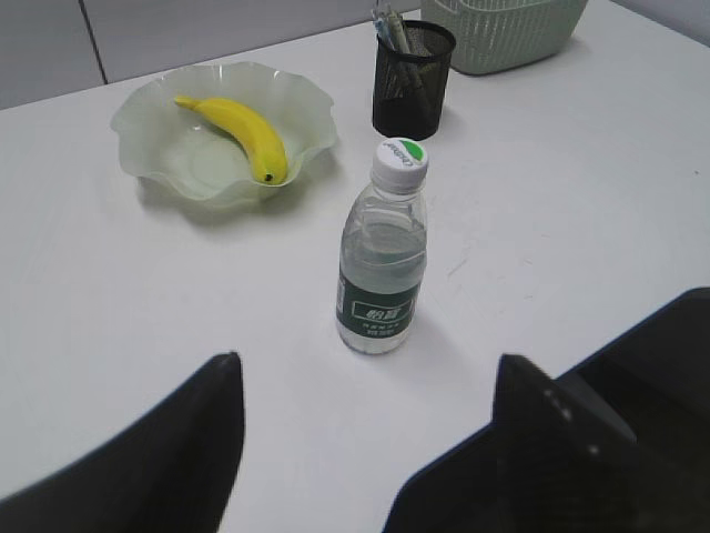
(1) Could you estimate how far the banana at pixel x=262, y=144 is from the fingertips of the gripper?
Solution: Approximately 41.4 cm
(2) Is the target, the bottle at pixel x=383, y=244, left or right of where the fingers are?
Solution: Right
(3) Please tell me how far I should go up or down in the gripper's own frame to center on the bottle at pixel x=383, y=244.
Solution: 4.3 cm down
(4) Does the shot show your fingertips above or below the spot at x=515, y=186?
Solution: Below
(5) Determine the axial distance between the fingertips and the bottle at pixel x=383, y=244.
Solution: Approximately 20.4 cm
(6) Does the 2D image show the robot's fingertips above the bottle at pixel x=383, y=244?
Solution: No
